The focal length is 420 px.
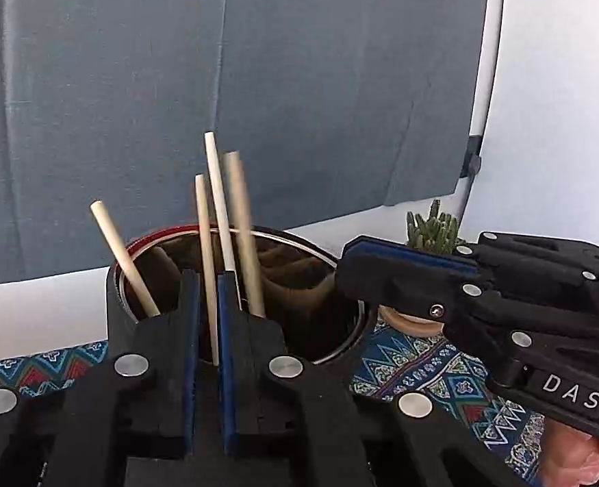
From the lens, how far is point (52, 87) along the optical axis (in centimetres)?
28.3

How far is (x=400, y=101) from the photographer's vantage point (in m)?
0.599

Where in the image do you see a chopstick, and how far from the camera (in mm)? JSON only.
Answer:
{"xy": [205, 254], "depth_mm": 188}

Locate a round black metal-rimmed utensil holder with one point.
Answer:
(139, 302)

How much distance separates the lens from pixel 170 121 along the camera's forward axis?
14.67 inches

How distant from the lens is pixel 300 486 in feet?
0.202

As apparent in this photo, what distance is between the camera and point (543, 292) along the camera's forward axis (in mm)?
156

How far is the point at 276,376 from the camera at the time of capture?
8.0 cm

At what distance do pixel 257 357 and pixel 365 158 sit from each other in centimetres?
54.4

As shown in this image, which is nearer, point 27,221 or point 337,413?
point 337,413

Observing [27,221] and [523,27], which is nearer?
[27,221]

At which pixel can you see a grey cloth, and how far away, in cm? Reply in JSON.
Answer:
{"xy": [70, 7], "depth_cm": 26.1}

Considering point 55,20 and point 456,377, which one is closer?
point 55,20

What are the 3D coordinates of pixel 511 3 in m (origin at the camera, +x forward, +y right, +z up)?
(0.702, 0.476, 0.461)

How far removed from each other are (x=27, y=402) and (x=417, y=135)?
0.686m

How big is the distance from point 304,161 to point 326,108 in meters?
0.071

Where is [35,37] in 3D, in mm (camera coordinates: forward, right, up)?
(253, -202, 159)

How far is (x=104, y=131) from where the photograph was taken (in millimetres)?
333

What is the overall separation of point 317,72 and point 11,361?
0.432 m

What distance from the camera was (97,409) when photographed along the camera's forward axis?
64 millimetres
